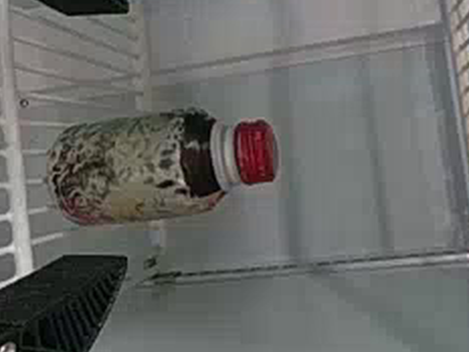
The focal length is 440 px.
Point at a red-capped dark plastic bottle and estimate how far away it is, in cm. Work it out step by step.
Position in the image: (148, 168)
Endpoints: (47, 181), (275, 150)
Apparent size = sqrt((275 - 47)^2 + (181 - 150)^2) = 230 px
Physical size: about 13.4 cm
Depth = focal length * physical size / apparent size = 440 * 13.4 / 230 = 25.6 cm
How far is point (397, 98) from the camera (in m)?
0.393
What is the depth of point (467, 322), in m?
0.220
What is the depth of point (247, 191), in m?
0.411
